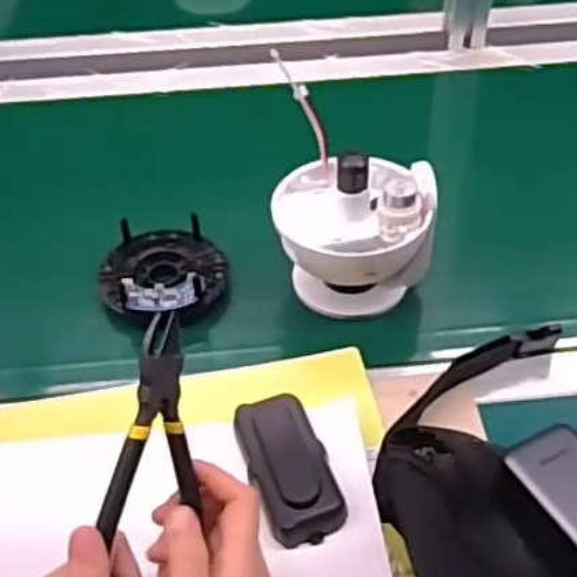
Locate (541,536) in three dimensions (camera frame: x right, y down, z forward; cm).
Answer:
(16.2, 15.7, 49.6)

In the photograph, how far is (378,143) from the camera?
1041 millimetres

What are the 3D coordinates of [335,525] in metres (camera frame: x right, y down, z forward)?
(0.030, 0.150, 0.498)

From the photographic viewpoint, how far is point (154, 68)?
940mm

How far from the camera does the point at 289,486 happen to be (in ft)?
1.63

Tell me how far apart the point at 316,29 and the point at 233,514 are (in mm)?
672

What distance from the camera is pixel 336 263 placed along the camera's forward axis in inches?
23.53

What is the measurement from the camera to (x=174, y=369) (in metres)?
0.39

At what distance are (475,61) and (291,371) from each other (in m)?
0.50

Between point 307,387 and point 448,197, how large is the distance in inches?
22.29

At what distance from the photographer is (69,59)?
3.100ft

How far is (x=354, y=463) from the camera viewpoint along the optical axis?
20.59 inches

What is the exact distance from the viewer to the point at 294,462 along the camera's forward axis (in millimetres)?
509

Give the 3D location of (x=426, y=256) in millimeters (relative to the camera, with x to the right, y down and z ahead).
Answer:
(108, -22, 646)

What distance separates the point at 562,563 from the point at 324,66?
62.0cm

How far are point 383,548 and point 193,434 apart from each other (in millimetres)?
149

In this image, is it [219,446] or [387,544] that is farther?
[219,446]

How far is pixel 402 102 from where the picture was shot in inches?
39.92

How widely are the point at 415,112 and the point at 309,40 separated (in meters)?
0.16
